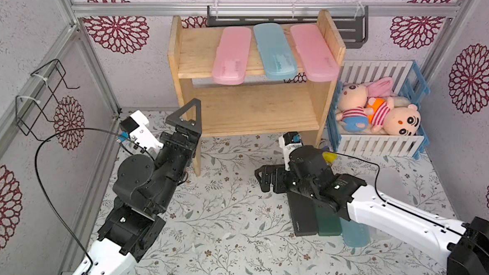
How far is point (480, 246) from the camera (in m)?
0.48
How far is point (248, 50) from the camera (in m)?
0.76
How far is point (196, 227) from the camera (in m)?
0.93
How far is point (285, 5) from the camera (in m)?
0.94
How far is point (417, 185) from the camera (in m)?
1.02
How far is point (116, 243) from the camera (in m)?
0.48
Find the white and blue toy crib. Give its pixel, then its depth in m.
(410, 87), 1.154 m
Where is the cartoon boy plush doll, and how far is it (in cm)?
(385, 118), 105.1 cm
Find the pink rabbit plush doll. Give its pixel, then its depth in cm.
(353, 115), 107.0 cm
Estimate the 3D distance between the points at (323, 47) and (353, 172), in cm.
48.1
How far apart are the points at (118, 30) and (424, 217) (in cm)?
100.4
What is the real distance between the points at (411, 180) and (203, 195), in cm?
69.5
